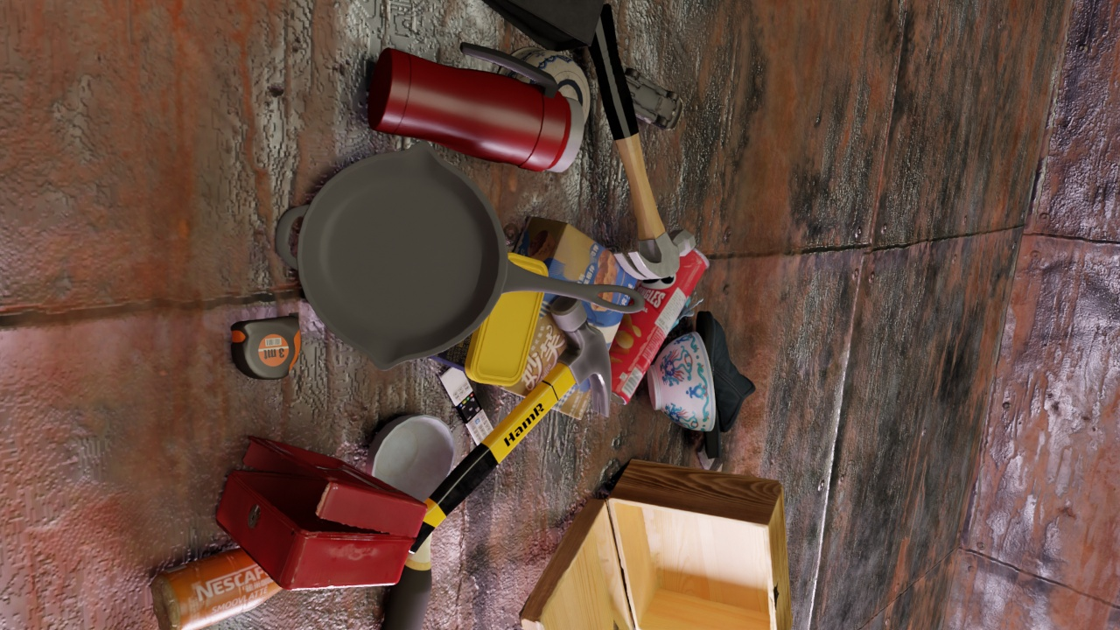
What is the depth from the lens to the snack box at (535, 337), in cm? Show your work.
Edges: (581, 231), (518, 395)
Actual size across the line of sight ≈ 21.2 cm
Size in pixels = √((581 − 518)² + (395 − 231)²) = 176 px
Focal length ≈ 800 px
Distance = focal length × actual size / size in pixels = 800 × 21.2 / 176 = 96.4 cm
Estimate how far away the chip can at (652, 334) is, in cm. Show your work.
Edges: (697, 249), (615, 395)
Actual size across the line of sight ≈ 22.8 cm
Size in pixels = √((697 − 615)² + (395 − 249)²) = 167 px
Distance = focal length × actual size / size in pixels = 800 × 22.8 / 167 = 109.2 cm
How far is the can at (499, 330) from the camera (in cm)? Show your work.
Edges: (539, 260), (483, 383)
Actual size across the line of sight ≈ 14.5 cm
Size in pixels = √((539 − 483)² + (383 − 260)²) = 135 px
Distance = focal length × actual size / size in pixels = 800 × 14.5 / 135 = 85.9 cm
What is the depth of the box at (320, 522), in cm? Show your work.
Edges: (222, 488), (405, 562)
Actual size across the line of sight ≈ 18.1 cm
Size in pixels = √((405 − 222)² + (562 − 488)²) = 197 px
Distance = focal length × actual size / size in pixels = 800 × 18.1 / 197 = 73.5 cm
